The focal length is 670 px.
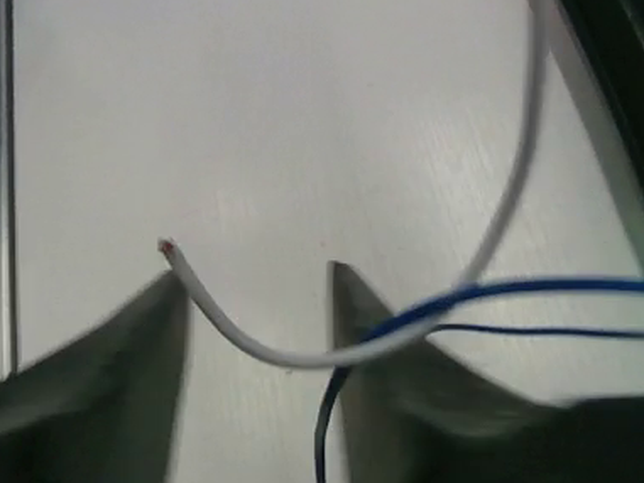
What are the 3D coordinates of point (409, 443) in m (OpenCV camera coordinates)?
(0.007, 0.017, 0.058)

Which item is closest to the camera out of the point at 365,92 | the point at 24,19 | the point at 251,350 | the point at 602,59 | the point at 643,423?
the point at 643,423

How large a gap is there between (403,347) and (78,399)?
44 mm

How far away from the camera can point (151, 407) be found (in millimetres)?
102

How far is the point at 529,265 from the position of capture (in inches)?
11.14

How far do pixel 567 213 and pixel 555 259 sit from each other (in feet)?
0.067

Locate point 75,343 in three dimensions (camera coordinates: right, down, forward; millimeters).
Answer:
(-37, 15, 98)

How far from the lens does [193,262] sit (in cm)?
31.9

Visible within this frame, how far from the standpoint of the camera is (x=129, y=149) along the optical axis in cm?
34.5

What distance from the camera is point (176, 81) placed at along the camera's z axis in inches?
13.76

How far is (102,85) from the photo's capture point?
0.360 meters

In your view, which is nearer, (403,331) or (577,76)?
(403,331)

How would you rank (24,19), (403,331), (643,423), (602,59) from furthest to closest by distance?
(24,19) > (602,59) > (403,331) > (643,423)

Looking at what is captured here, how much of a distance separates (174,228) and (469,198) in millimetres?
140

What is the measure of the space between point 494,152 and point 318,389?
5.08 inches

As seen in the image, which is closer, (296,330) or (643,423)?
(643,423)

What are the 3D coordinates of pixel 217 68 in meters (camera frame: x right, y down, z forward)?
(-0.056, -0.092, 0.346)

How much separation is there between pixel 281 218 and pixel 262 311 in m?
0.044

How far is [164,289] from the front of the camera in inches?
4.91

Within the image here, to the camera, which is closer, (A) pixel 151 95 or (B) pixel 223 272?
(B) pixel 223 272

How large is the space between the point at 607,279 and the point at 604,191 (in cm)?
3.8

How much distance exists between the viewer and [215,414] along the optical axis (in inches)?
11.66

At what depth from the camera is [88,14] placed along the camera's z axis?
1.235 feet
